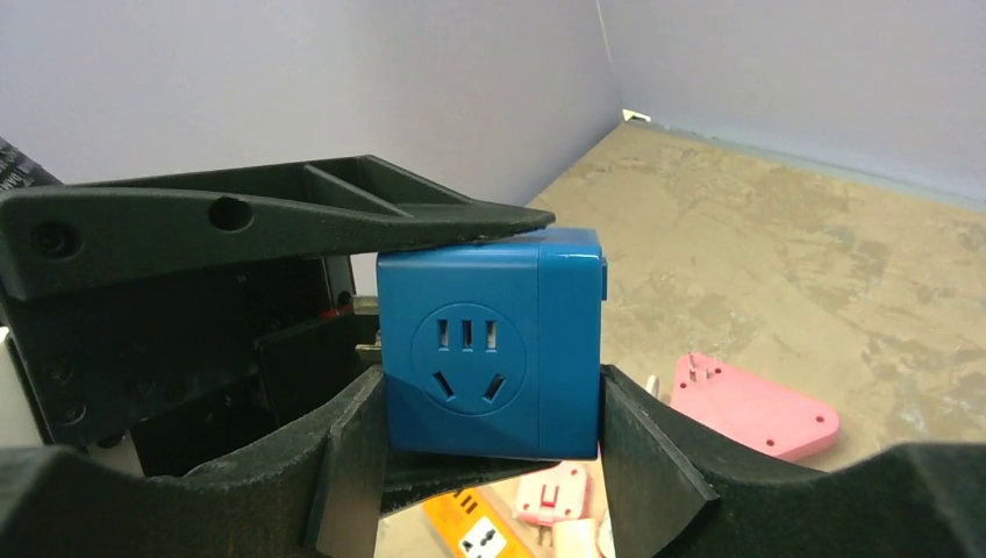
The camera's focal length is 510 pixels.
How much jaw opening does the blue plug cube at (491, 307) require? 5.6 centimeters
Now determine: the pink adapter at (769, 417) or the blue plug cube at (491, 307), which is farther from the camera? the pink adapter
